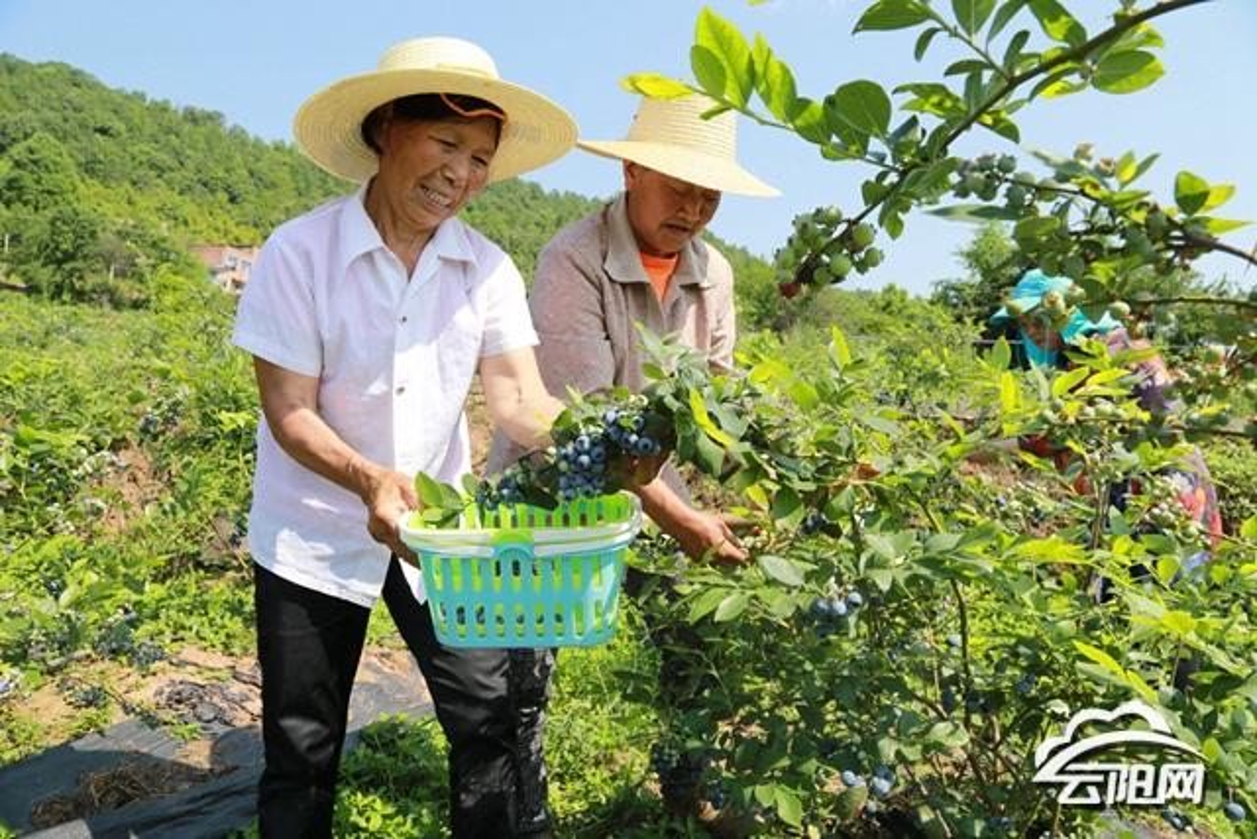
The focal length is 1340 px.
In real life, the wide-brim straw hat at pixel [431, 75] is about 44 centimeters long.
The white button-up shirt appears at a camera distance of 213 centimeters.
